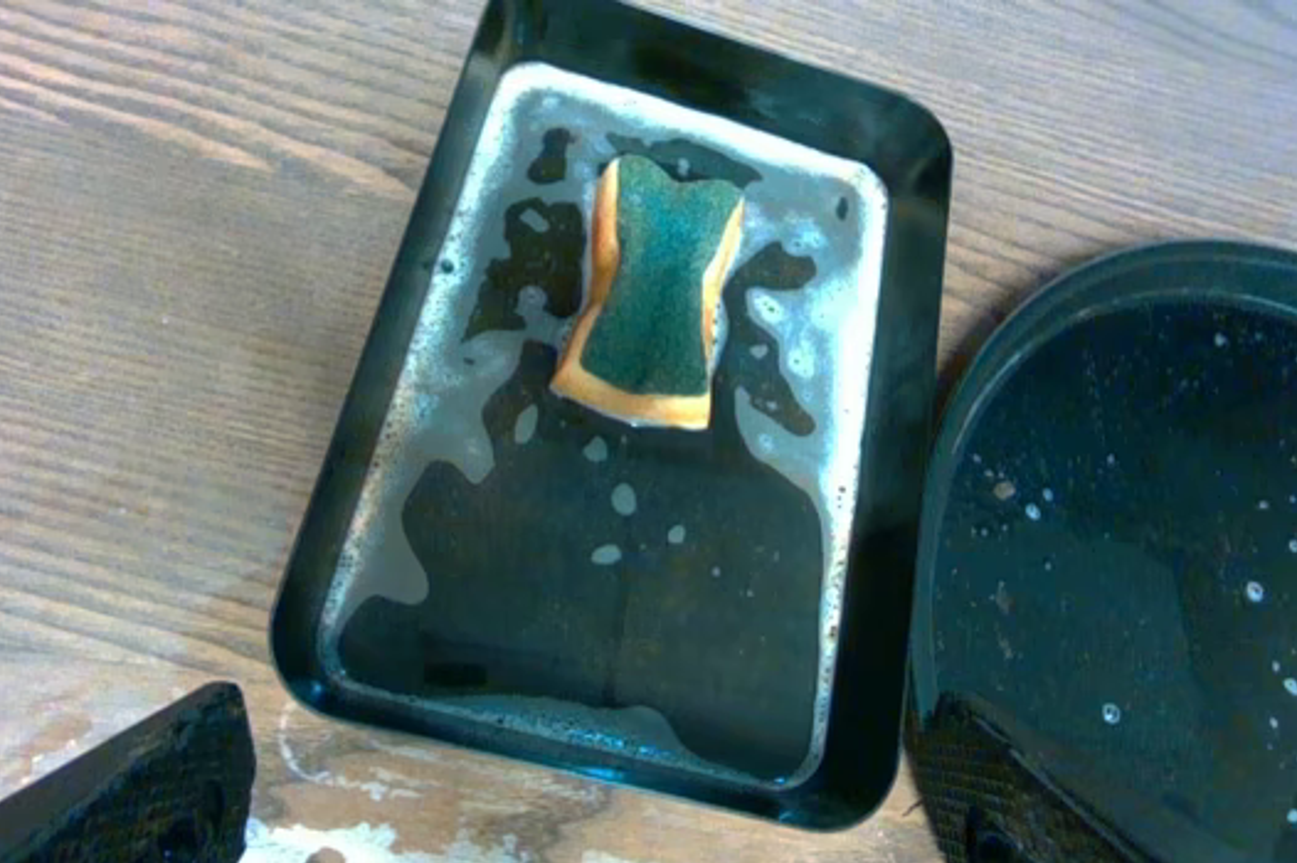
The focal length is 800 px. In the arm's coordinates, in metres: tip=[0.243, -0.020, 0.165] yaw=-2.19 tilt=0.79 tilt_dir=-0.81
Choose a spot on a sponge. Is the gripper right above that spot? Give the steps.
Sponge: at (634, 371)
Going straight down, the gripper lands at: (481, 715)
Offset right in the image ≈ 0.044 m
Offset up in the image ≈ 0.110 m
Image right, in the arm's axes = (cos(yaw), sin(yaw)) = (cos(-2.19), sin(-2.19)) = (-0.580, -0.814)
Image up, in the arm's axes = (-sin(yaw), cos(yaw)) = (0.814, -0.580)
Move = offset right × image right + offset up × image up = 0.044 × (-0.580, -0.814) + 0.110 × (0.814, -0.580) = (0.064, -0.100) m
Target = tip + move = (0.243, -0.020) + (0.064, -0.100) = (0.307, -0.120) m
Length of the move = √(0.064² + (-0.100)²) = 0.119 m
Lined up (within 0.02 m)? 0.119 ≥ 0.02, so no
